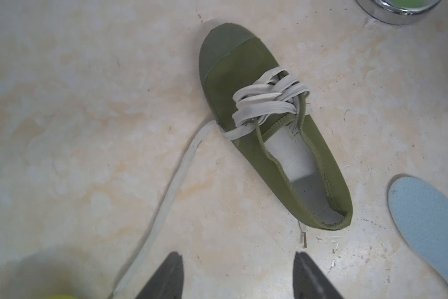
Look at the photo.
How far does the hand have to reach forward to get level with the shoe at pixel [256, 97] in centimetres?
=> 13.3 cm
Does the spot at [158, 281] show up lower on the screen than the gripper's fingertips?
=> yes
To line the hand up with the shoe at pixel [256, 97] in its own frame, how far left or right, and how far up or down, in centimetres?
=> 2.4 cm right and 2.6 cm up
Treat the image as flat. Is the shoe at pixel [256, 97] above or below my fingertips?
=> above
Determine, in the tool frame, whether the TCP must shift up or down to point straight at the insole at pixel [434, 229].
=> down
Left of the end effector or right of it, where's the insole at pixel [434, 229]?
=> right
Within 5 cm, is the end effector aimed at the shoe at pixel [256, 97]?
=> yes
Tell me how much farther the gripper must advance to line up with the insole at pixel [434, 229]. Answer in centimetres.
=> 13.5 cm
